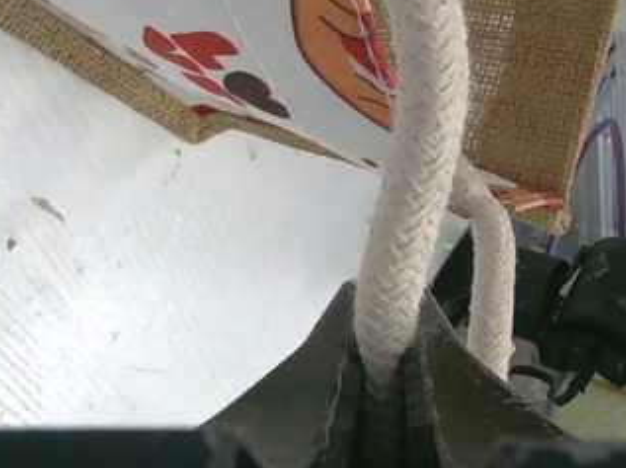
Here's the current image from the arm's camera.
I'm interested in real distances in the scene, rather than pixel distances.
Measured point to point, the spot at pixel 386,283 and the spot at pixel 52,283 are 19.6 centimetres apart.
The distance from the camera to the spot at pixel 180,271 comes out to 31.9 centimetres.
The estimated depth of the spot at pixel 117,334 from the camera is 30.0 centimetres.
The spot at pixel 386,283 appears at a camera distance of 10.1 centimetres.
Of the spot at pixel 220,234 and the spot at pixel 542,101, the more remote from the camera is the spot at pixel 220,234.
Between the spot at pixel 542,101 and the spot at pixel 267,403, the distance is 16.0 centimetres.
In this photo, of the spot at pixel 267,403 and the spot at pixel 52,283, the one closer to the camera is the spot at pixel 267,403.
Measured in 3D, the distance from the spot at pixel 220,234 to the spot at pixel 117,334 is 5.9 centimetres.
